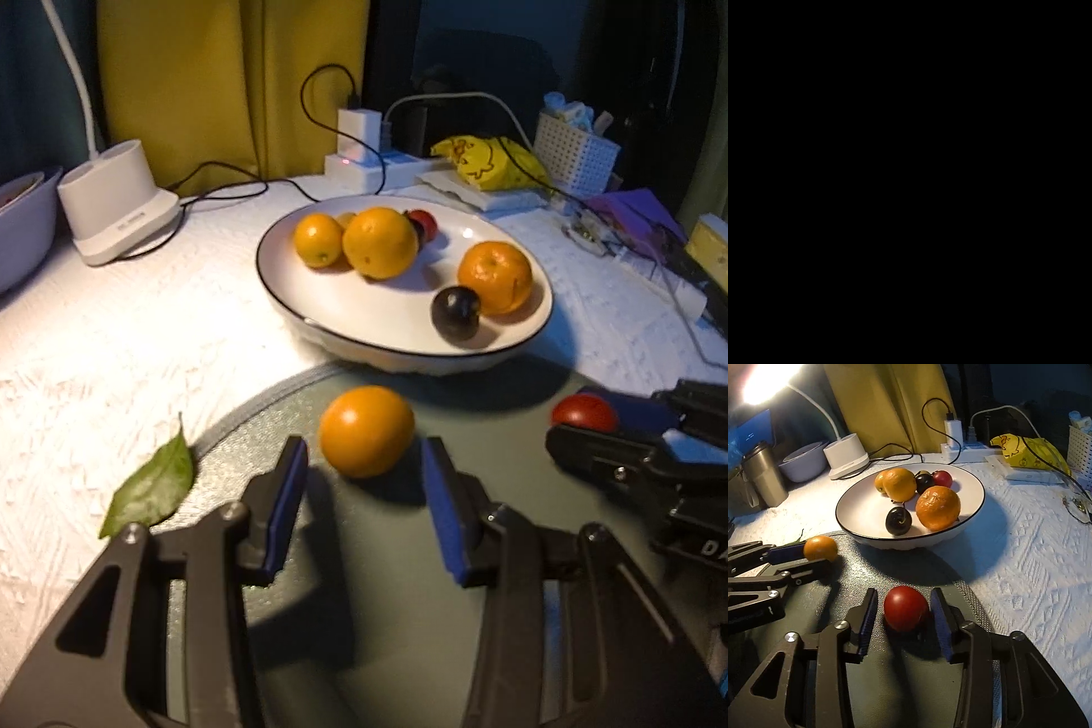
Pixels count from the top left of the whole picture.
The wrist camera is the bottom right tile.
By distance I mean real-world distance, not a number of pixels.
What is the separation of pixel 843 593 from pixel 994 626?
13.1 centimetres

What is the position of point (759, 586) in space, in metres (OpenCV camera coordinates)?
(-0.108, 0.029, 0.086)

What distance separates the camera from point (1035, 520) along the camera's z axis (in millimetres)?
169

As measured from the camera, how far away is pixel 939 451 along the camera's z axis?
1.165ft

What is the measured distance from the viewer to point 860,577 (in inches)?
6.11

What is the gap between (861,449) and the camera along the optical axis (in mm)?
364

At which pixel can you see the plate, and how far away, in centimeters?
(855,520), 19.8 centimeters

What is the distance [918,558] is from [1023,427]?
33.0 cm

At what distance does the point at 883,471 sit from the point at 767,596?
0.215 metres

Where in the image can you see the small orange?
(820, 548)

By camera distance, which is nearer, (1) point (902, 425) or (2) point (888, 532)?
(2) point (888, 532)

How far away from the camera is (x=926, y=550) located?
0.166 metres

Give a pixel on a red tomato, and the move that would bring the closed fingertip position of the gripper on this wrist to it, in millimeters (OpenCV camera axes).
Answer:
(905,612), offset (1, 4, -26)

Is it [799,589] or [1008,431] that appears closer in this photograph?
[799,589]

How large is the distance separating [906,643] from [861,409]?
1.433ft

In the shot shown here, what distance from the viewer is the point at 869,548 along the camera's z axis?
179mm

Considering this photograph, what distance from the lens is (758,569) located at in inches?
7.46

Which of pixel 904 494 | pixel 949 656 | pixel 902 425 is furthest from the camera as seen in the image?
pixel 902 425

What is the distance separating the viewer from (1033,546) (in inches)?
5.78

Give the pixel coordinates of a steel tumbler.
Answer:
(762,472)

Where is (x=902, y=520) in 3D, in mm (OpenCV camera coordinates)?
(-7, -24, 161)
